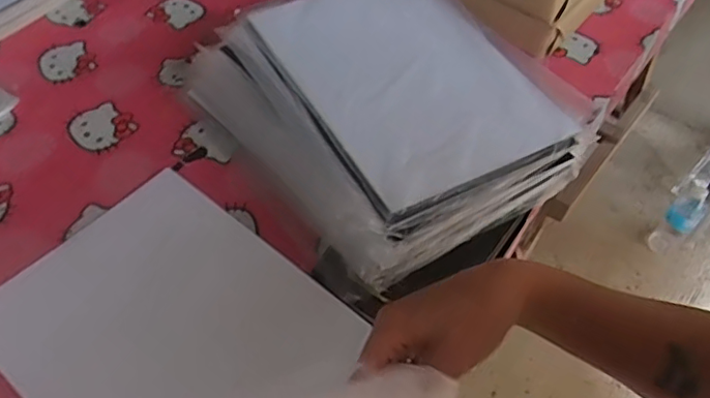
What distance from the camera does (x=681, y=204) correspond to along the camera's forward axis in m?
1.755

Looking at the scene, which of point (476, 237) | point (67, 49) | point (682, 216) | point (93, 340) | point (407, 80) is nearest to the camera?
point (93, 340)

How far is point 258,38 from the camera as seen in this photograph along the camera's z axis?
77.1 cm

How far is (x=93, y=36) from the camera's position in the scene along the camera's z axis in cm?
88.8

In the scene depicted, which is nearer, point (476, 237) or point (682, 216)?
point (476, 237)

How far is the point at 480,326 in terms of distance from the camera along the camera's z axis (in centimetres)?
36.6

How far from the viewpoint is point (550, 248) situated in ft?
5.698

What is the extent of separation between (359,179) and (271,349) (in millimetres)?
197

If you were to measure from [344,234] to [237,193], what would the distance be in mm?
159

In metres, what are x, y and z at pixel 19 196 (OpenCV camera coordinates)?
(-0.389, -0.003, 0.699)

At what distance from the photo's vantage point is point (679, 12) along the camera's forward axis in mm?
998

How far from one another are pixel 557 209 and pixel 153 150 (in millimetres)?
1081

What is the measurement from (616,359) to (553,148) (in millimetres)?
310

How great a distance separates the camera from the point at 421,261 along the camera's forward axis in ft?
2.041

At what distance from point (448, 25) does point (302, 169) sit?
0.297 m

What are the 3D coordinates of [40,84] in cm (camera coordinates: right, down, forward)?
(-43.1, -15.8, 82.2)

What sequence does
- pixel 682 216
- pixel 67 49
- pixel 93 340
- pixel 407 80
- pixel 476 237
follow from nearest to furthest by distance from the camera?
1. pixel 93 340
2. pixel 476 237
3. pixel 407 80
4. pixel 67 49
5. pixel 682 216

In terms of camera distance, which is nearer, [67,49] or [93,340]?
[93,340]

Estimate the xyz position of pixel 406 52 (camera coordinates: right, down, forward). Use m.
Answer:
(0.067, -0.192, 0.764)

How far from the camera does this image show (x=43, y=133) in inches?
30.05

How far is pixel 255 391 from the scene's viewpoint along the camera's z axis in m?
0.606

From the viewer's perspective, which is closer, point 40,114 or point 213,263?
point 213,263

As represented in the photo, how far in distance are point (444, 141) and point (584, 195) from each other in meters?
1.278
